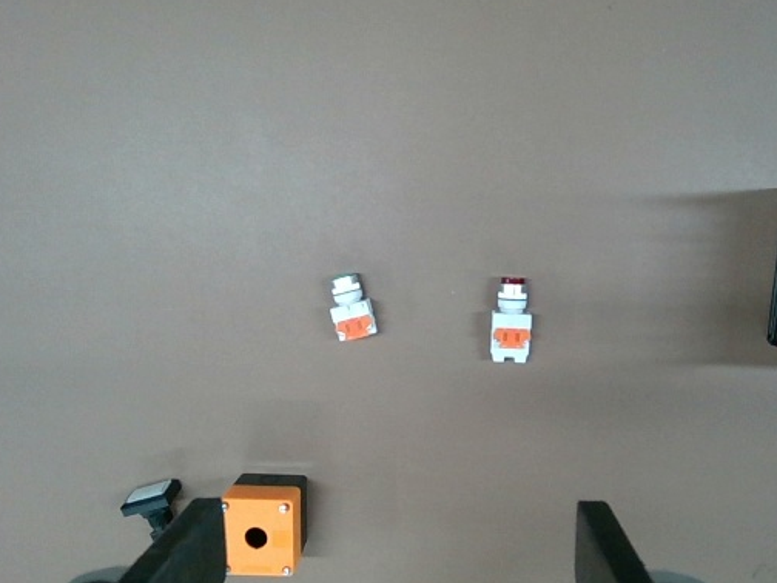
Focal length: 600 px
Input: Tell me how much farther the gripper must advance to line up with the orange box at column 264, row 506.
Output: ~0.388 metres
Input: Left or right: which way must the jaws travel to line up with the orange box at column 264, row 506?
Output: left
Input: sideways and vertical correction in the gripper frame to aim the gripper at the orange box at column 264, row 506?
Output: 0.155 metres to the left and 0.160 metres down
